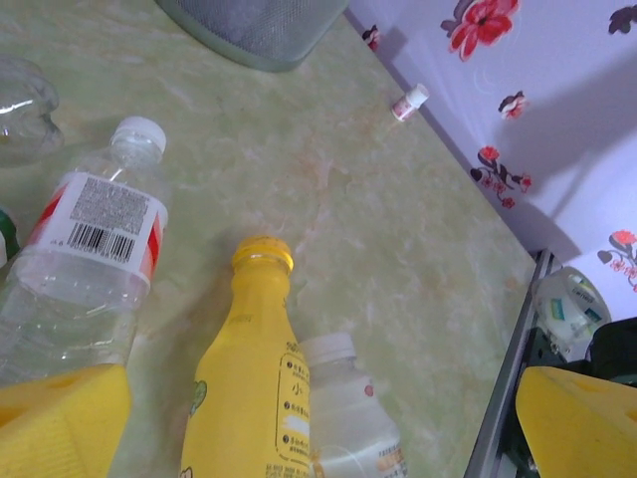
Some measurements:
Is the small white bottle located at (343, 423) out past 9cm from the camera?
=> yep
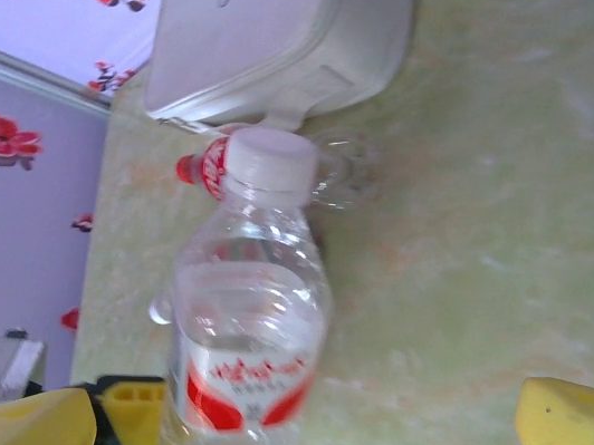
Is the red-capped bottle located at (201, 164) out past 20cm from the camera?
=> yep
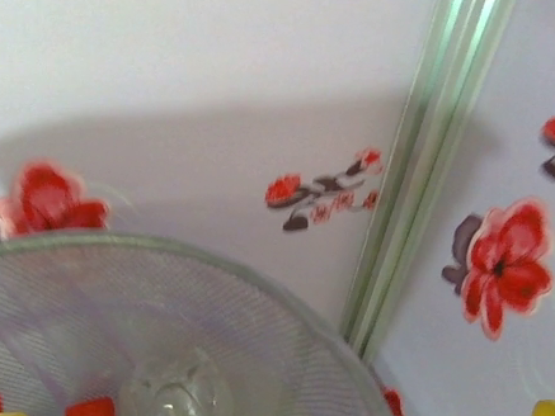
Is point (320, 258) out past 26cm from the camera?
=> yep
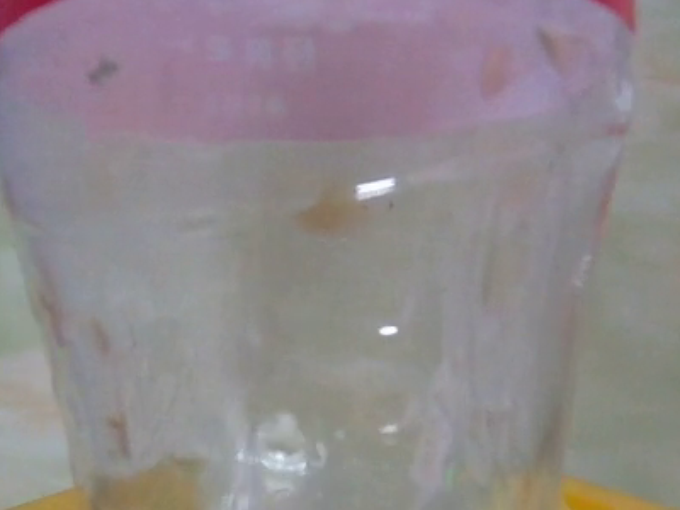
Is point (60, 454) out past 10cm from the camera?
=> yep
